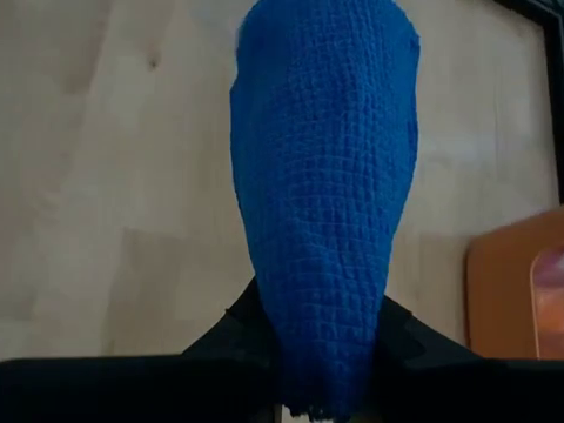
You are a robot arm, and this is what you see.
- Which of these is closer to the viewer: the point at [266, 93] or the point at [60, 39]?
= point at [266, 93]
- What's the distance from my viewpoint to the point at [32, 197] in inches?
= 9.5
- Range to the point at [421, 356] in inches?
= 2.3
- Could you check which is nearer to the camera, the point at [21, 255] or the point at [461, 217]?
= point at [21, 255]
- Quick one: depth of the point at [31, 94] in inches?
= 10.0
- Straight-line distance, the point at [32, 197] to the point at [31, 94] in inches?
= 2.9
